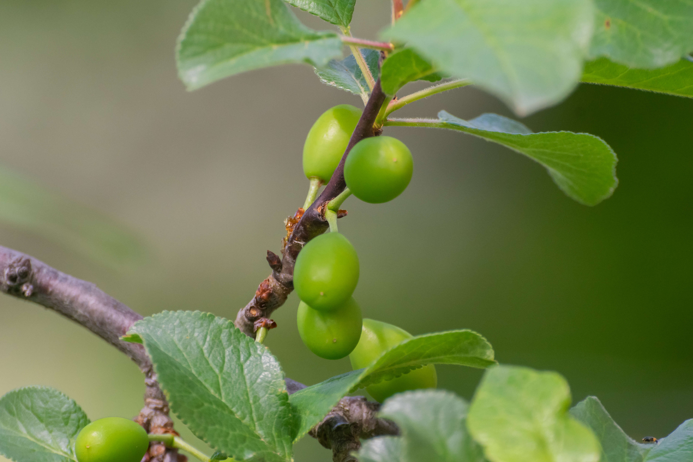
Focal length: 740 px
Q1. Would a 0.9 cm slot accommodate the unripe green plum at (x=376, y=348) widthwise? Return a boolean.
A1. false

Q2. Let me know the depth of the dark brown branch at (x=305, y=228). No need to be exact.
A2. Depth: 17 cm.

Q3. What's the distance to the unripe green plum at (x=376, y=348) from the camera position? No need to be exact.
A3. It's 17 cm away.

